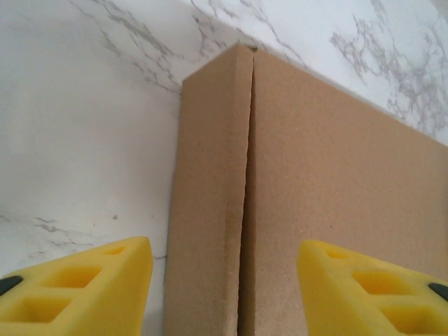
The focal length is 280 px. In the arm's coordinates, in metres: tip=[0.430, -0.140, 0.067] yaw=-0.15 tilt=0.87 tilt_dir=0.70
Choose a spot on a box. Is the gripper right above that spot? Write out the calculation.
Box: pixel (287, 160)
Where the gripper would land: (164, 234)
Offset right in the picture ≈ 0.038 m
Offset up in the picture ≈ 0.035 m
Picture right, in the arm's axes = (cos(yaw), sin(yaw)) = (cos(-0.15), sin(-0.15)) = (0.989, -0.149)
Picture up, in the arm's axes = (-sin(yaw), cos(yaw)) = (0.149, 0.989)
Move = offset right · picture right + offset up · picture up = 0.038 · (0.989, -0.149) + 0.035 · (0.149, 0.989) = (0.043, 0.029) m
Goal = tip + move = (0.430, -0.140) + (0.043, 0.029) = (0.473, -0.111) m
Distance to move = √(0.043² + 0.029²) = 0.052 m
Lined up (within 0.02 m)? 0.052 ≥ 0.02, so no
